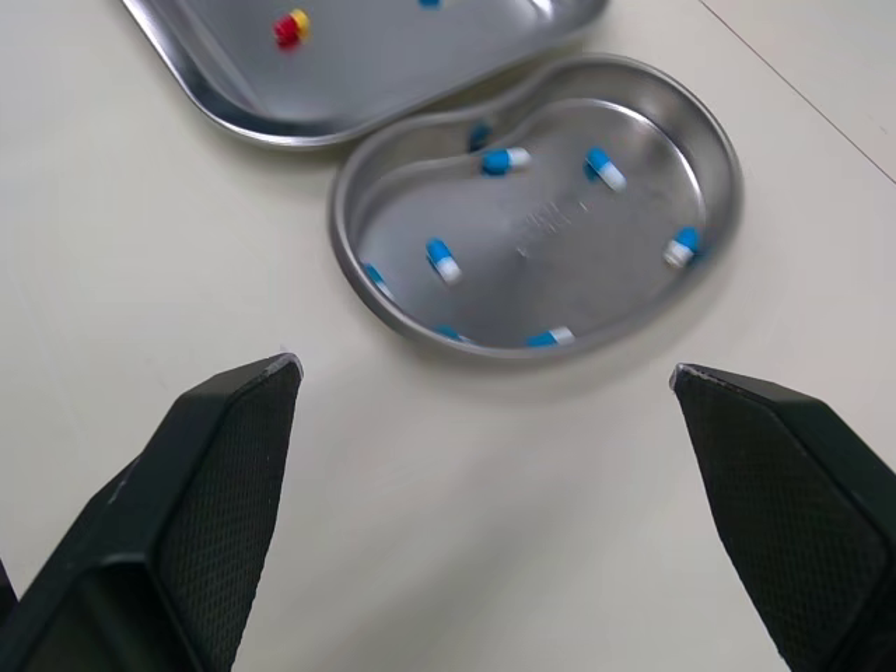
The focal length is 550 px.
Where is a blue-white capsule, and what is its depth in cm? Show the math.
Pixel: (598, 164)
Opposite edges: (588, 154), (622, 188)
Apparent size = sqrt((622 - 588)^2 + (188 - 154)^2) = 48 px
Physical size ≈ 2.2 cm
Distance = focal length * physical size / apparent size = 550 * 2.2 / 48 = 25.2 cm
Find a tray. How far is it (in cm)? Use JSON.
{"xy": [555, 251], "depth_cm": 22.7}
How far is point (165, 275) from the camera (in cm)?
20.1
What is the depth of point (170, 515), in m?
0.056
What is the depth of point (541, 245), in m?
0.227
